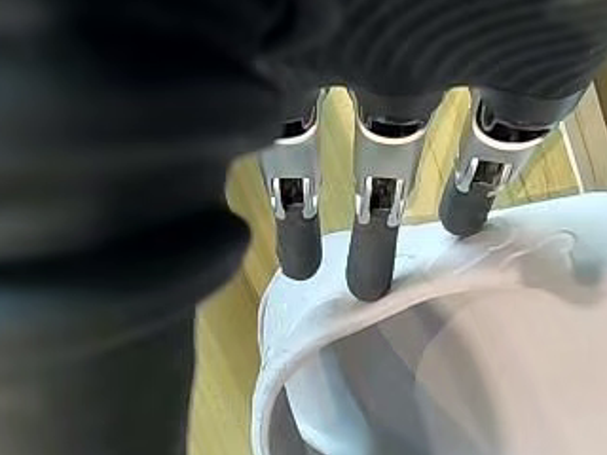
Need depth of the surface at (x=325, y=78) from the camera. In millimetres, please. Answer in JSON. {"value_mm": 80}
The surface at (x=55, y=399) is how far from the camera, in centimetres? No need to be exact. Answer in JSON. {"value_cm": 5}
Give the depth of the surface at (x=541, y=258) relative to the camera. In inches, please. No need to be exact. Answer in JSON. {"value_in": 5}
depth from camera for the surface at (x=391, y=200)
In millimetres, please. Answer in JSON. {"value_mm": 129}
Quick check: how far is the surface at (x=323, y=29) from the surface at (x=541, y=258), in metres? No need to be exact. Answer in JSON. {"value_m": 0.09}
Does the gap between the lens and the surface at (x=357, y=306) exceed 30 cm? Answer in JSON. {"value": false}
